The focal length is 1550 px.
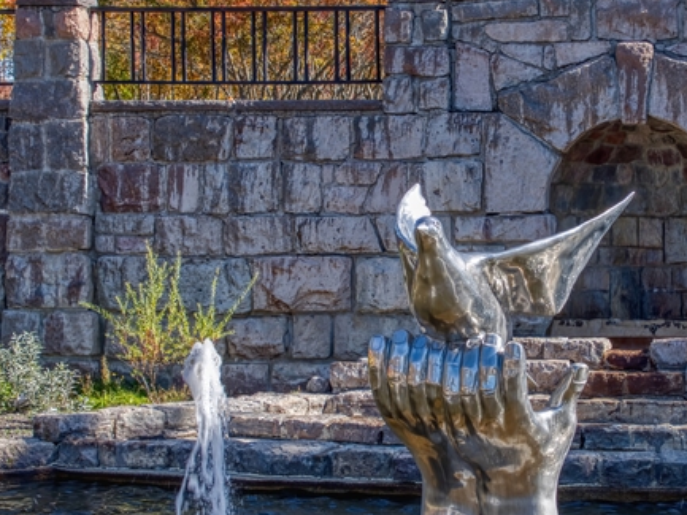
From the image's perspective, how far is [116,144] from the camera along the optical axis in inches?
459

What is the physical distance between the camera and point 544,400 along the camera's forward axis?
9.45 meters

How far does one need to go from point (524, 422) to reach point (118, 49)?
1196cm

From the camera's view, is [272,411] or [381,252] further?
[381,252]

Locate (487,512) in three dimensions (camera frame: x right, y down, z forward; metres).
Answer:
(0.53, 0.93, 5.65)

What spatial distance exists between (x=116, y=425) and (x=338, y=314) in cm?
251

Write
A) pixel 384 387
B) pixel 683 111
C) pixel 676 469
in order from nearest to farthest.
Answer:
pixel 384 387 < pixel 676 469 < pixel 683 111

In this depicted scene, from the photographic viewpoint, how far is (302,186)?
1136 cm

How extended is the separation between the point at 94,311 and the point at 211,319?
1.17 m

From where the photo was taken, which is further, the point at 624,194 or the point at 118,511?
the point at 624,194

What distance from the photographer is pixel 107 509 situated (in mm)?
8408

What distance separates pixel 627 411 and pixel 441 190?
2498 mm

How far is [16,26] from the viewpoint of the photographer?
11.8m

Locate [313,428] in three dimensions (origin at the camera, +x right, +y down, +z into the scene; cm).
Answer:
(-17, 100, 911)

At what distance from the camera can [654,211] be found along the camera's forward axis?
40.0 feet

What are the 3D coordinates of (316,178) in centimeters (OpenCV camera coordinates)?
(-19, -58, 1134)

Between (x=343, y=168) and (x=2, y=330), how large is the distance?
9.38 ft

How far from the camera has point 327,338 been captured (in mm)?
11426

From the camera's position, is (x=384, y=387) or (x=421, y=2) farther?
(x=421, y=2)

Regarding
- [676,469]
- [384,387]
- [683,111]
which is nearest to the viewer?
[384,387]

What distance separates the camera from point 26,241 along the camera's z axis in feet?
38.4

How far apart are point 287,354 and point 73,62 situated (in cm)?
265

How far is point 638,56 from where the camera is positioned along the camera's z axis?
10.6 m
